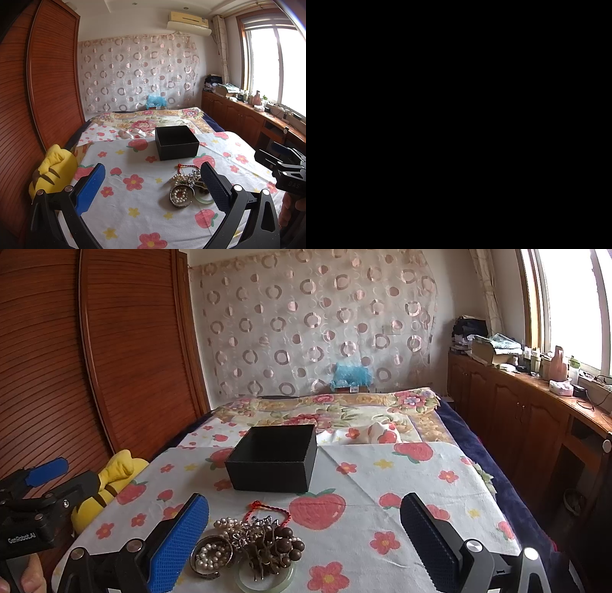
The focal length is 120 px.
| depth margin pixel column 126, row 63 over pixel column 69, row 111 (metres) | 0.89 |
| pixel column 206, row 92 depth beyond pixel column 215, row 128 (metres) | 0.93 |
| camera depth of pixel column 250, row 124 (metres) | 1.10 |
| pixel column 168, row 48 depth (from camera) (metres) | 1.77 |
